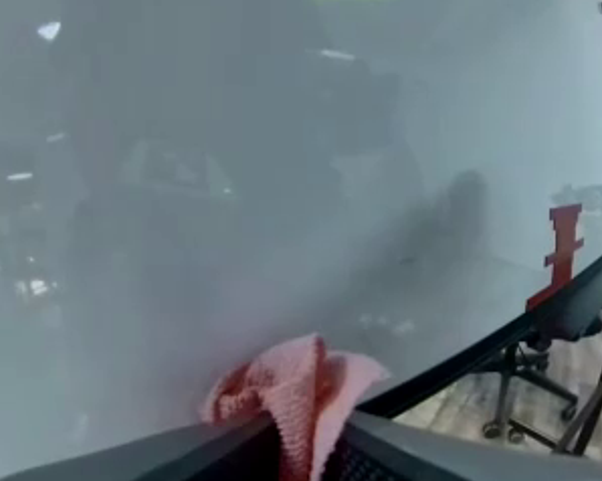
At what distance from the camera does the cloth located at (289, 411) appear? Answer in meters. Around 0.093 meters
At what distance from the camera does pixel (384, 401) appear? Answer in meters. Around 0.153 meters
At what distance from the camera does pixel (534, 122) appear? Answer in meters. Around 0.206 meters
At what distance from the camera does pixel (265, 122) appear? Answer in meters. Around 0.110 meters
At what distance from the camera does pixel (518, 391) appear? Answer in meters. Around 1.157 meters
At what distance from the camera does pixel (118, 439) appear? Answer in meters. Around 0.094 meters
